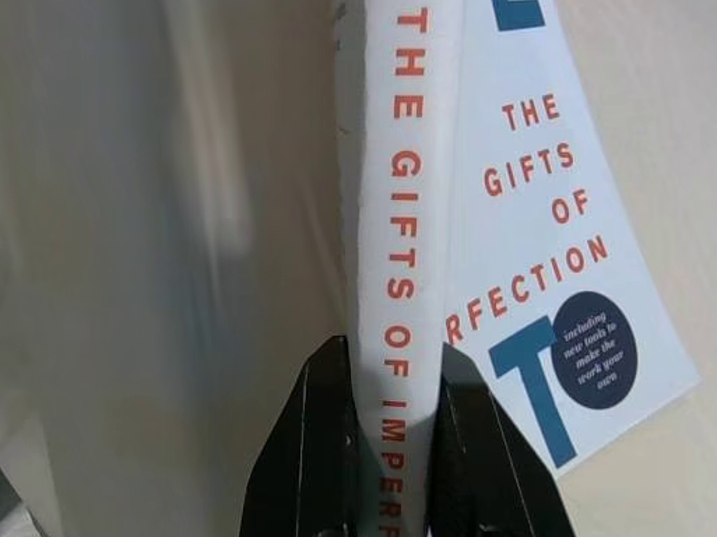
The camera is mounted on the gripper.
Operator: Verify: the spot at pixel (365, 327) has smaller depth from the camera than the spot at pixel (590, 256). Write 1 for yes and 0 for no.
Robot: 1
Operator: Need depth of the spot at pixel (424, 79) from the camera.
Robot: 3 inches
Operator: What's the camera depth reading for the spot at pixel (446, 519)?
Robot: 3 inches
Operator: How far back from the lens is the spot at pixel (373, 189)?
Robot: 3 inches
Operator: How far is the spot at pixel (340, 449) from me, looking through this camera?
Robot: 3 inches
